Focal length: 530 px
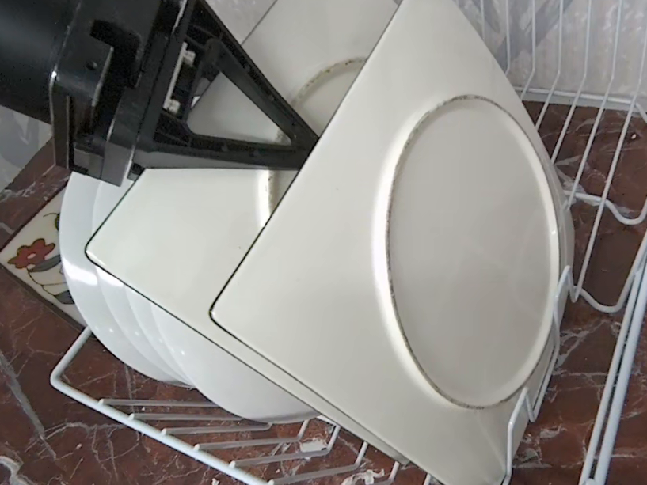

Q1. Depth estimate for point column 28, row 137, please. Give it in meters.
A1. ~0.849 metres

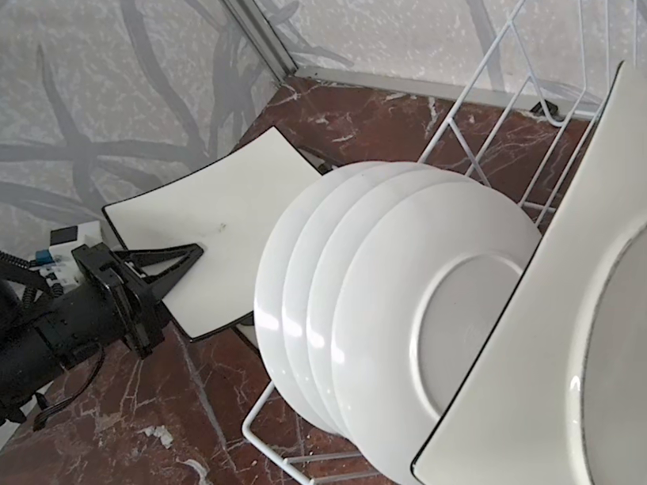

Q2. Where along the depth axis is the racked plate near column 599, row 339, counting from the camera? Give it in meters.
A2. ~0.211 metres

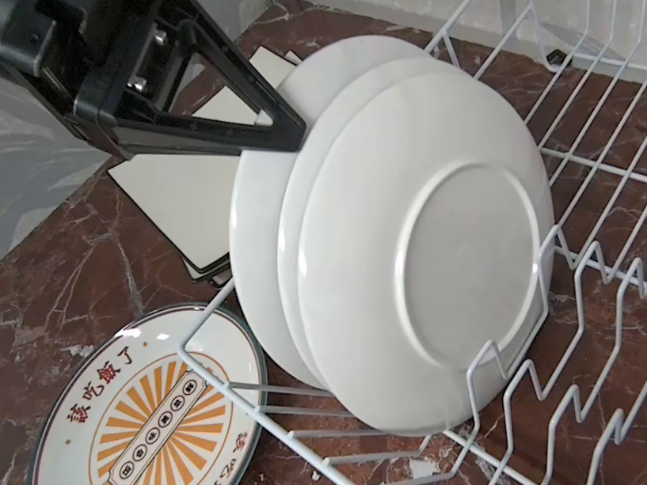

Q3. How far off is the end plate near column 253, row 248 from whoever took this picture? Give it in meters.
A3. ~0.288 metres

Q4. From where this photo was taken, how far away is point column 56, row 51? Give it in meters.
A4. ~0.221 metres

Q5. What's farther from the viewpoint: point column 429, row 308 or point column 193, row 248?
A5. point column 193, row 248

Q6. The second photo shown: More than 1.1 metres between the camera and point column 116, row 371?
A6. no

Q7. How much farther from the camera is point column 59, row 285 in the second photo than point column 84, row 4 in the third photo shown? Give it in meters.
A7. 0.321 metres

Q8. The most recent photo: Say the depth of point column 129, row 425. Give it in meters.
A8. ~0.462 metres

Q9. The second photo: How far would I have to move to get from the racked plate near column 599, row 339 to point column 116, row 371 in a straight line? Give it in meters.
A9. ~0.602 metres

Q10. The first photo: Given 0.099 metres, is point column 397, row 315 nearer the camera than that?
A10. no

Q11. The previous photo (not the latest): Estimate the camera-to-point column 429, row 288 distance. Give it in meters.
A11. ~0.320 metres

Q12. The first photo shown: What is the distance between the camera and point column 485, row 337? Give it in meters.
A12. ~0.276 metres

